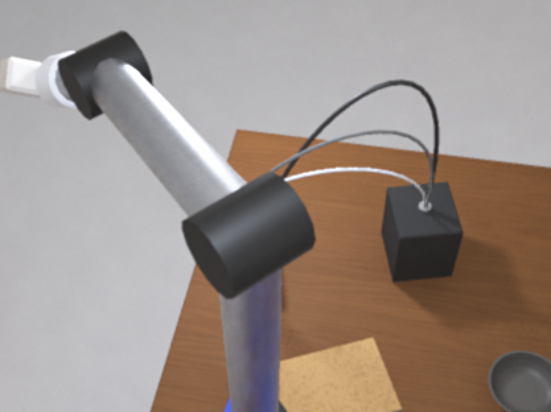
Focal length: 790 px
Operator: Can you tell if the box located at x=338, y=394 is more than 44 cm away from the camera?
Robot: yes
Operator: Depth estimate for the bowl located at x=526, y=384, please. (in centimetres)
Robot: approximately 92.0 cm
Operator: Check the photo: how much farther is point x=440, y=169 than point x=205, y=271? (in centimetres)
Robot: approximately 62.6 cm
Operator: Can you tell me which is farther away, point x=444, y=291 or point x=370, y=128?
Robot: point x=370, y=128
Operator: Let me know the depth of point x=290, y=340. (in centimetres)
Robot: approximately 97.0 cm
